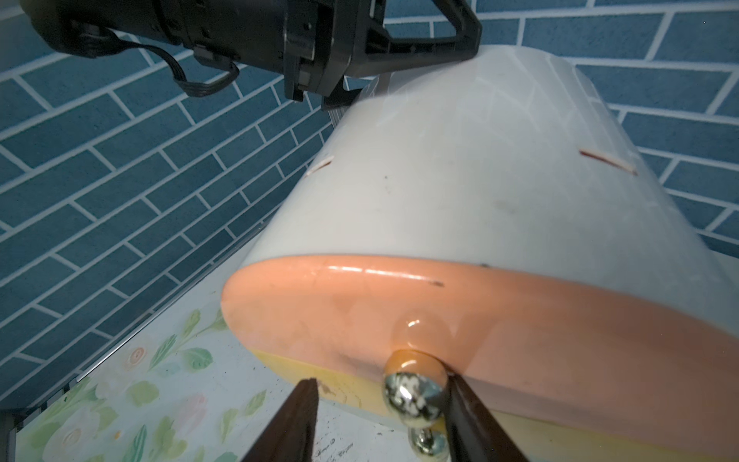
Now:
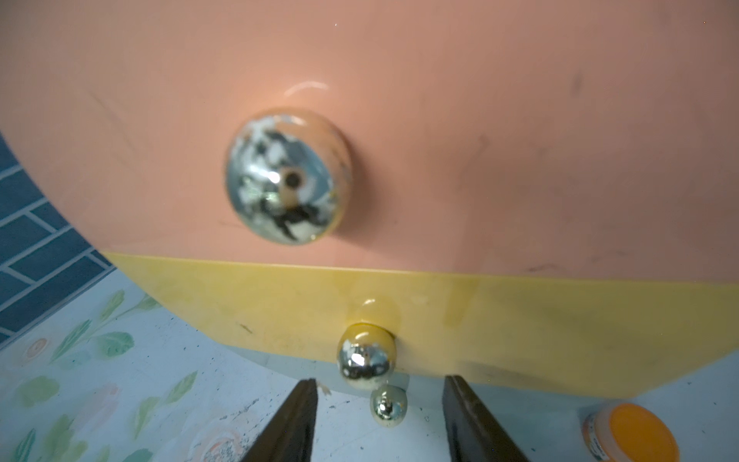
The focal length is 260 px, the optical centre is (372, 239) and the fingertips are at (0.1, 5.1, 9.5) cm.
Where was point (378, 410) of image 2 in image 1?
[417, 441]
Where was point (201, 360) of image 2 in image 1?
[268, 380]
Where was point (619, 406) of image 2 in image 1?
out of view
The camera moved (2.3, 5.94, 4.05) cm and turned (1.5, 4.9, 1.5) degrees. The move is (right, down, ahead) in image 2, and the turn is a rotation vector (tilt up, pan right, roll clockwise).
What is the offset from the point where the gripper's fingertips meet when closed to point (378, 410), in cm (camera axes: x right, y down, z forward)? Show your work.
Match in image 1: (417, 441)
Lens distortion: small, but non-square pixels can throw off triangulation
Depth ≈ 15.5 cm
Right of the camera ≈ 0.3 cm
Down from the camera ≈ 9.5 cm
From the fingertips = (right, down, depth) - fingertips = (0.3, 9.5, 15.5) - (0.1, 5.1, 9.5) = (0.2, 4.4, 6.0) cm
If I closed now, would that point be between the fingertips? no
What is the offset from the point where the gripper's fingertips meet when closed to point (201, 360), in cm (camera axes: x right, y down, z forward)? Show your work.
Match in image 1: (268, 380)
Lens distortion: small
Corrected for the turn = (268, 380) rotated by (-1.5, -4.9, -1.5) degrees = (243, 398)
Shift in x = 243 - 201 = 42 px
Pixels from centre = 243 - 372 = -129 px
Depth = (focal length × move right - pixels from centre × move ahead) / shift = (260 × 2.3 - (-129) × 4.05) / 42 = (598 - (-522.45)) / 42 = 1120.45 / 42 = 26.7 cm
Right of the camera ≈ -17.8 cm
Down from the camera ≈ 11.6 cm
From the fingertips = (right, down, depth) - fingertips = (-17.8, 11.6, 26.7) - (0.1, 5.1, 9.5) = (-17.9, 6.5, 17.2) cm
If I closed now, would that point be between the fingertips? no
